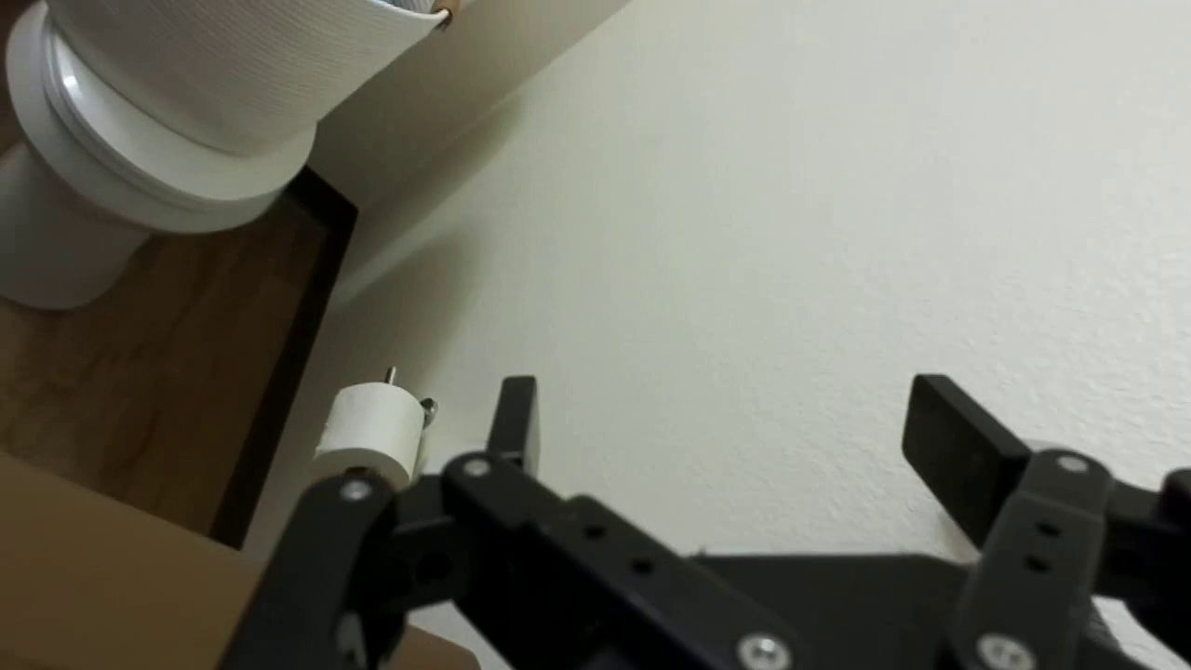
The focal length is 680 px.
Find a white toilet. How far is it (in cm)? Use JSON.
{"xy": [109, 180], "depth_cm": 82.7}
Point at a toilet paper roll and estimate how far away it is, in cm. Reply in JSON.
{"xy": [369, 438], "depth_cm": 81.9}
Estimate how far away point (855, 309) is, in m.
0.629
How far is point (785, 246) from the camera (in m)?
0.735
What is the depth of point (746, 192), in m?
0.828
